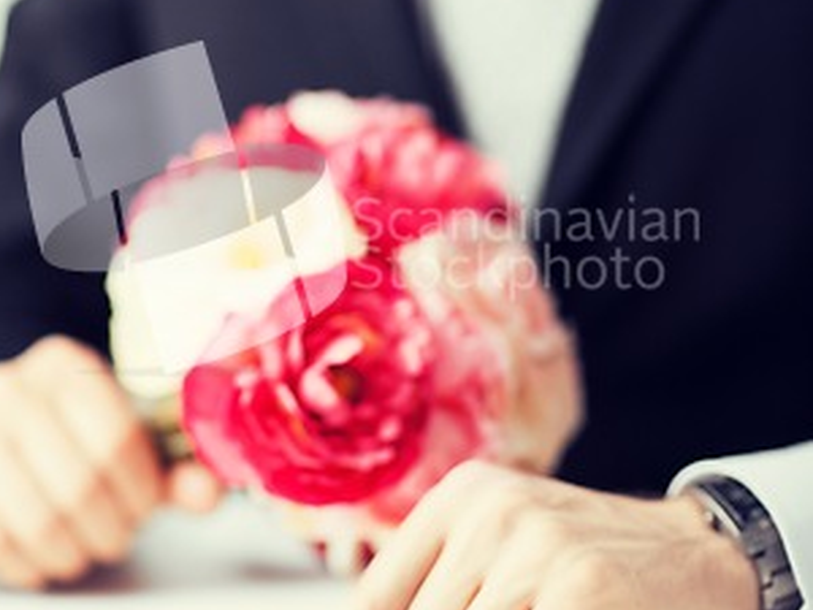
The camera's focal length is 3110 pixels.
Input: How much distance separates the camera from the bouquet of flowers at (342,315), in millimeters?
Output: It's roughly 1191 millimeters from the lens.
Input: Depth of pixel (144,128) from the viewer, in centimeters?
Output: 125.9 centimeters or so.
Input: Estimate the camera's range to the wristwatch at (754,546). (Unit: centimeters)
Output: It's roughly 114.8 centimeters from the lens.
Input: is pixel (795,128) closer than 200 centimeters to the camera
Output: Yes.
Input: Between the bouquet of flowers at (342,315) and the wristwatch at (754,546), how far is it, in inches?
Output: Approximately 7.0 inches.
